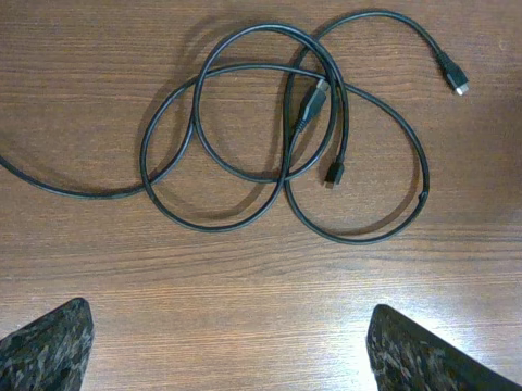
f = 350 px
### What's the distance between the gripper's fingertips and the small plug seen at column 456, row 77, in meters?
The gap is 0.370 m.

